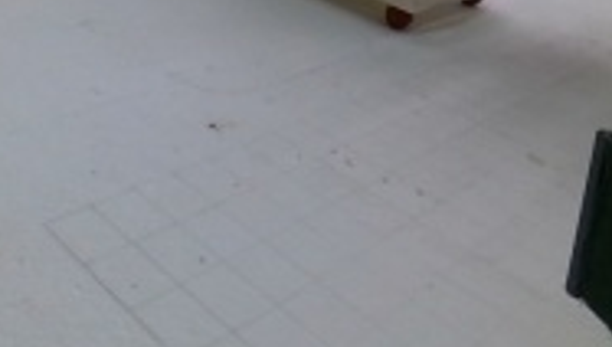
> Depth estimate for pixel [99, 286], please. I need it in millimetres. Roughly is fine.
206mm.
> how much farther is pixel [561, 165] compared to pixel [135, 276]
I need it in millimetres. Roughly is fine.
131mm.
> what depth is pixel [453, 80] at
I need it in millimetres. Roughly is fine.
411mm.
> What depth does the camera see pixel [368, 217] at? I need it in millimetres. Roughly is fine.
273mm.
